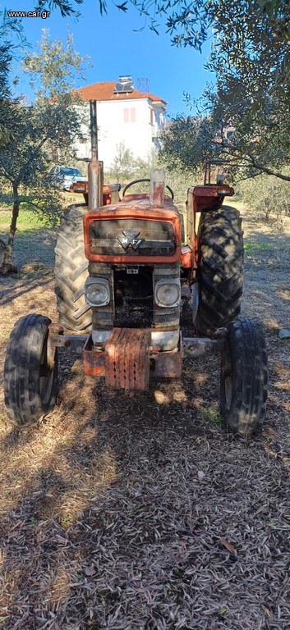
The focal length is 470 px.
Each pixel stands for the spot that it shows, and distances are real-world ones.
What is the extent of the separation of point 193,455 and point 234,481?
336 millimetres

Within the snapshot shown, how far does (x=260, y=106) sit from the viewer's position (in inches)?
187

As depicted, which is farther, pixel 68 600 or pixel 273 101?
pixel 273 101

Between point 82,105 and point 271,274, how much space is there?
31.2 feet

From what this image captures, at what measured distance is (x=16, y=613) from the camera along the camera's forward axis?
205 cm

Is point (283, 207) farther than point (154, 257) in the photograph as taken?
Yes

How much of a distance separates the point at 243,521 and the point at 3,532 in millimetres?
1284

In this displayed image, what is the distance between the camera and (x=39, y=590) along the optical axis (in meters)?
2.15

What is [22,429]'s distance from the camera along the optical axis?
3396 millimetres

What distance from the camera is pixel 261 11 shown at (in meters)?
2.53

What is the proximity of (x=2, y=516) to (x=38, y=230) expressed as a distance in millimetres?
11205

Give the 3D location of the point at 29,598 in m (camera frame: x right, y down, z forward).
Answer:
(-0.52, 1.27, 2.12)

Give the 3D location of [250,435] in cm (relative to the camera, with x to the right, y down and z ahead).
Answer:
(74, 83, 328)

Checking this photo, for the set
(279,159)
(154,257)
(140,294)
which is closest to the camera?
(154,257)

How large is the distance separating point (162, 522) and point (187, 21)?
13.4 feet

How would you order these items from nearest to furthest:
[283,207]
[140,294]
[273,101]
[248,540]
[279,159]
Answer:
[248,540]
[140,294]
[273,101]
[279,159]
[283,207]

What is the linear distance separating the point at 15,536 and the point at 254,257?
8.34 metres

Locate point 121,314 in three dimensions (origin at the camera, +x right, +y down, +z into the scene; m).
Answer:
(-0.18, 0.00, 3.58)

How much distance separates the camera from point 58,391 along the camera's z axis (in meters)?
3.97

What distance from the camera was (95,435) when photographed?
3352mm

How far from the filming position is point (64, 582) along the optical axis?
7.18 ft

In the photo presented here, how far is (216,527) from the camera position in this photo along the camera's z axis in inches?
99.6

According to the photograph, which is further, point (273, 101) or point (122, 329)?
point (273, 101)
